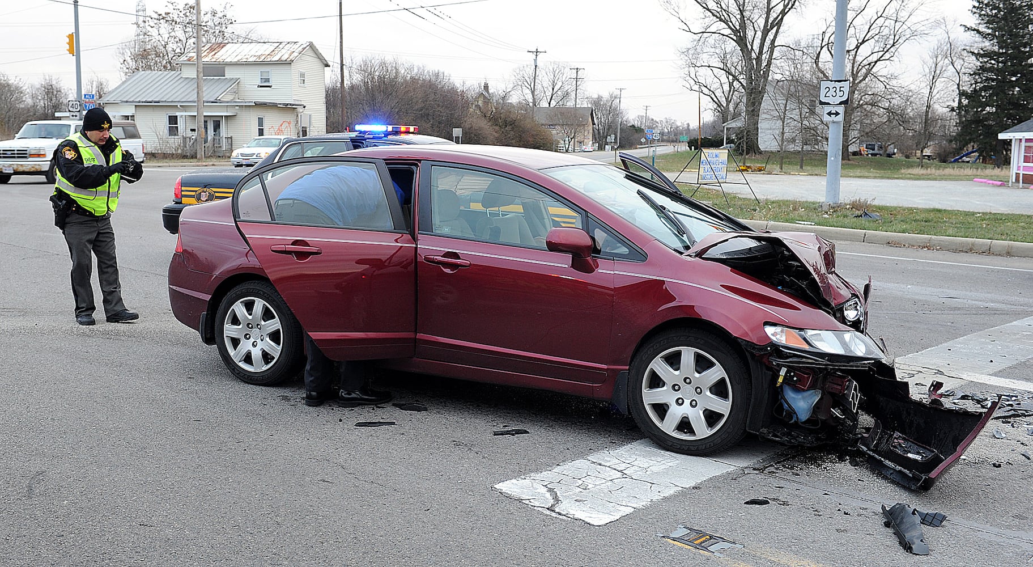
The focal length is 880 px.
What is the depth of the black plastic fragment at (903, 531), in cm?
362.3
